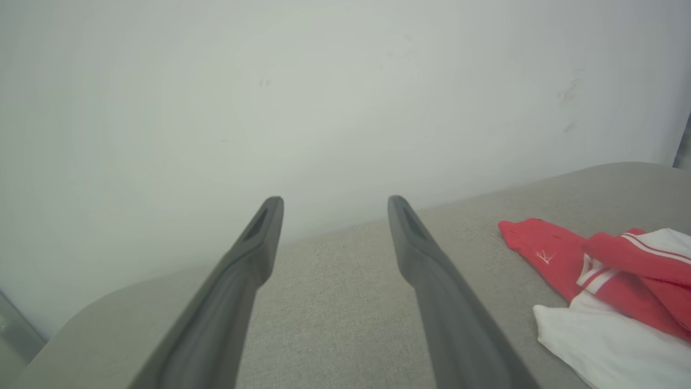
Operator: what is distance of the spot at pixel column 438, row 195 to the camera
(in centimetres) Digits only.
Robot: 67.8
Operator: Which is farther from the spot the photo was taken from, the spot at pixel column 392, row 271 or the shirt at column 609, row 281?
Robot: spot at pixel column 392, row 271
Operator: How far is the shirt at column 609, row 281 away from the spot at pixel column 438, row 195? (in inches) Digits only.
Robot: 18.1
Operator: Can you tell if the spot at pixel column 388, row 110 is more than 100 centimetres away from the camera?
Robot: nope
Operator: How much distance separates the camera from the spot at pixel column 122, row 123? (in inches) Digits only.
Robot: 19.0
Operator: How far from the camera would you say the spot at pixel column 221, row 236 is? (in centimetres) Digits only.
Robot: 60.3
